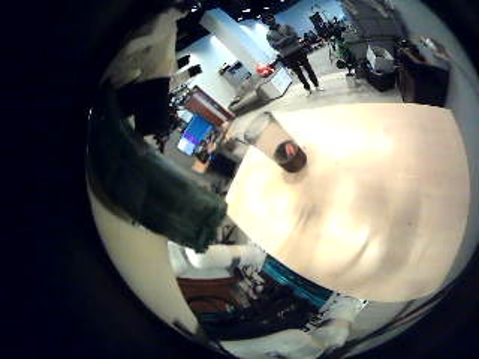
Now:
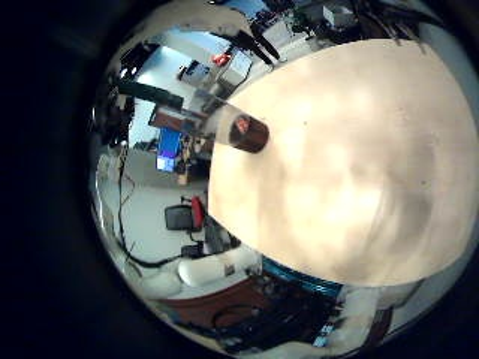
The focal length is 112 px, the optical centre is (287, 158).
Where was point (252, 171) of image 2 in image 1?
[282, 186]
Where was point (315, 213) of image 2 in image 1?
[328, 230]
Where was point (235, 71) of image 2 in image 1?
[275, 85]
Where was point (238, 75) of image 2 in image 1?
[276, 90]
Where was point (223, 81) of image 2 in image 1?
[261, 91]
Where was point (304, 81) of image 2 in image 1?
[343, 128]
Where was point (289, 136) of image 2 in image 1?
[322, 169]
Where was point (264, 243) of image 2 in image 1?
[275, 246]
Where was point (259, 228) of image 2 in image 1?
[276, 233]
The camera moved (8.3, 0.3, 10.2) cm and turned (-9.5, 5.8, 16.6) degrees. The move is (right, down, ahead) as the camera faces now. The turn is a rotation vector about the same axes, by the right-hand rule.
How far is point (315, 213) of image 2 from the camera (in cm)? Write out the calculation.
Same point in image 1: (328, 230)
Lens distortion: too large to triangulate
Estimated depth ≈ 24.5 cm
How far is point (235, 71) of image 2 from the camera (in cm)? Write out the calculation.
Same point in image 1: (275, 85)
Lens distortion: too large to triangulate
Estimated depth ≈ 196.1 cm
